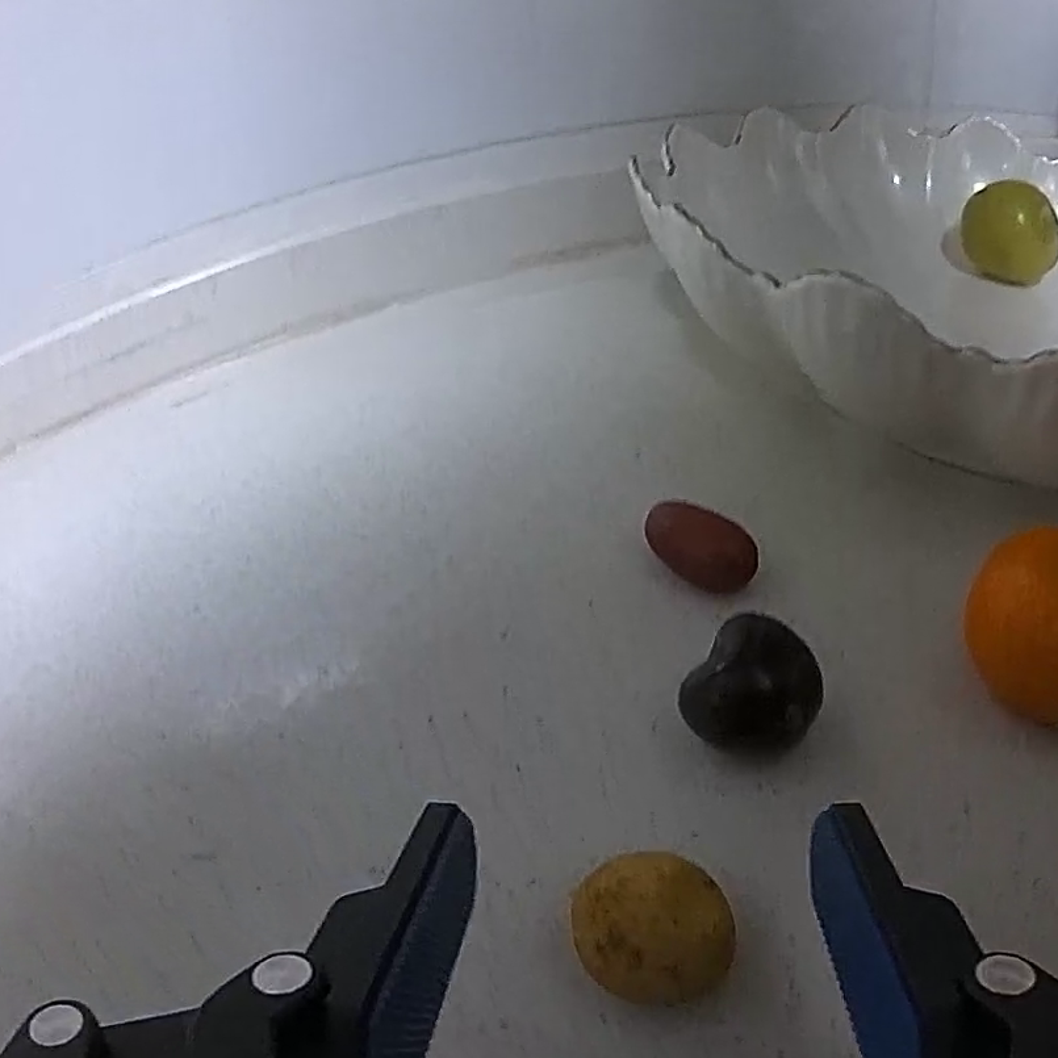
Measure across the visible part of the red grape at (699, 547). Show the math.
True size ≈ 3.1 cm
Edges: (645, 520), (755, 575)
Size in the image = √((755 − 645)² + (575 − 520)²) = 123 px
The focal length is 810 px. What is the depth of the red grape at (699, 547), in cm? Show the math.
Distance from the camera = focal length × true size ÷ size in the image = 810 × 3.1 ÷ 123 = 20.4 cm
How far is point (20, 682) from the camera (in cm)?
18.6
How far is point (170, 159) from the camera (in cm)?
26.2
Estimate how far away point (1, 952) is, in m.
0.128
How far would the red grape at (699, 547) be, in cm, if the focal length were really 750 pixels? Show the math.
Distance from the camera = focal length × true size ÷ size in the image = 750 × 3.1 ÷ 123 = 18.9 cm
